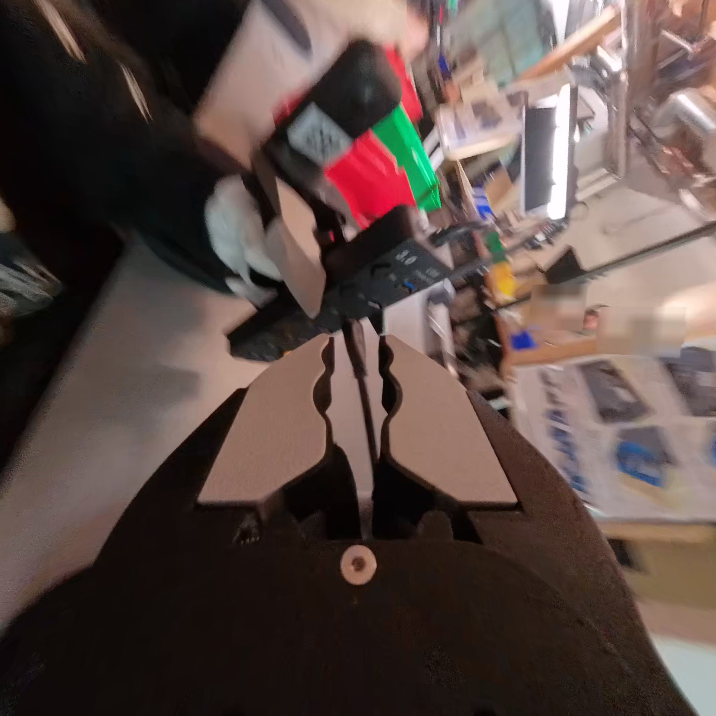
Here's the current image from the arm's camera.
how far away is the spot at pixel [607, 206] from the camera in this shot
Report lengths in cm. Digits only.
474.4
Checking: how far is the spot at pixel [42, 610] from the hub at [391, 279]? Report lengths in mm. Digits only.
243
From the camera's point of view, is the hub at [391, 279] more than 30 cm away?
no
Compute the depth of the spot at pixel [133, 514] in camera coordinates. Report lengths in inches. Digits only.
2.4
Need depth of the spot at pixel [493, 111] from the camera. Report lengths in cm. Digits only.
106.8
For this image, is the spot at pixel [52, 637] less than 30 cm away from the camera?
yes
